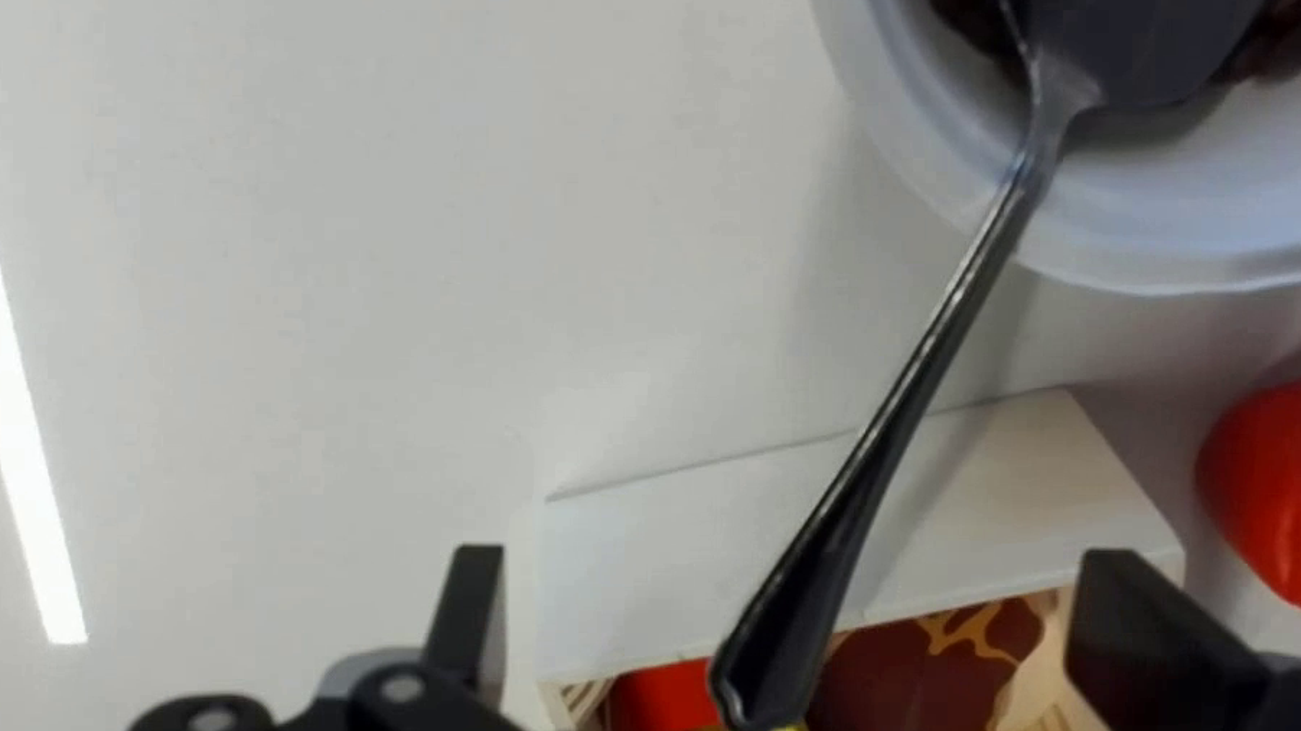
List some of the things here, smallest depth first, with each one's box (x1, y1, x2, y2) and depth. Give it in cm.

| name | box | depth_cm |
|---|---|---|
| brown bean | [955, 7, 1013, 58] | 19.6 |
| brown bean | [1220, 33, 1274, 82] | 19.8 |

